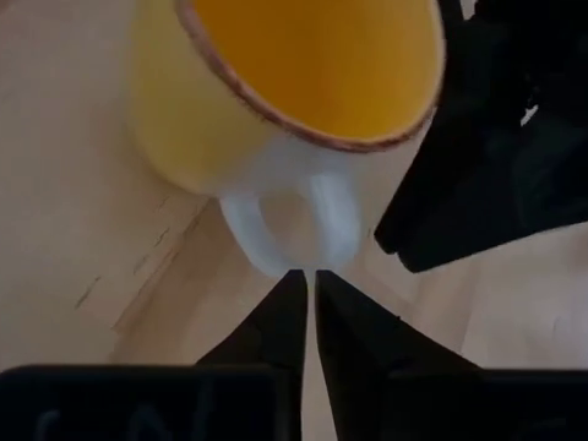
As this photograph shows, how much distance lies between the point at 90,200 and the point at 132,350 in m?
0.06

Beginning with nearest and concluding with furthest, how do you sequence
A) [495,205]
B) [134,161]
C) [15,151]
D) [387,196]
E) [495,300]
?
[495,205] → [15,151] → [134,161] → [387,196] → [495,300]

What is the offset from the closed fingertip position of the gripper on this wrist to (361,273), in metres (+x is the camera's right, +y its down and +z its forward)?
(0.031, 0.009, 0.108)

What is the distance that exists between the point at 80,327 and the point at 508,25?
173mm

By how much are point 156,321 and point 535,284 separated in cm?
28.2

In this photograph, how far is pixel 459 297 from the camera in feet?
0.84

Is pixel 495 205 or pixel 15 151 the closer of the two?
pixel 495 205

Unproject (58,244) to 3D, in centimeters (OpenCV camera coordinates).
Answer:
(-8.8, 0.9, 14.3)

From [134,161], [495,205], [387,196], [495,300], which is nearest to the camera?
[495,205]

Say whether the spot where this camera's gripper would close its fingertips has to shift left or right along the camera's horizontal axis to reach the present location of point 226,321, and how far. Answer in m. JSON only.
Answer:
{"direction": "left", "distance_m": 0.036}

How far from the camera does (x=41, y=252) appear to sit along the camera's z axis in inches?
5.50

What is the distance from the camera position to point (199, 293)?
168 mm

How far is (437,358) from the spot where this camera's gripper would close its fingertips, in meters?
0.05

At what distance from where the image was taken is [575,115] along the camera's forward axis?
0.10m

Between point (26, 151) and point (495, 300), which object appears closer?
point (26, 151)

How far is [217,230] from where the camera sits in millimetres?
178

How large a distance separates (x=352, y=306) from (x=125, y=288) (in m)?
0.11

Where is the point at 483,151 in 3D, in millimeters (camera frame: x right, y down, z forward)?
(50, -18, 107)

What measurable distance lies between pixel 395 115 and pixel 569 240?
0.32m

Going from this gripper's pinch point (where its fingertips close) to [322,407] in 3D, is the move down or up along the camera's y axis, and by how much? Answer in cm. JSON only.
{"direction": "down", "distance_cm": 6.9}

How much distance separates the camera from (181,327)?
0.16m

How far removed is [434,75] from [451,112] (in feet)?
0.04

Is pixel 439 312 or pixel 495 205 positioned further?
pixel 439 312

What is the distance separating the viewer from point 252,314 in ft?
0.26

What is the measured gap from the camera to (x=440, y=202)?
0.363 feet

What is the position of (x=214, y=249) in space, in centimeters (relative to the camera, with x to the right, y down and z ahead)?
(-3.5, 1.3, 17.5)

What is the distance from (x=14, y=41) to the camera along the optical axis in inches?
5.83
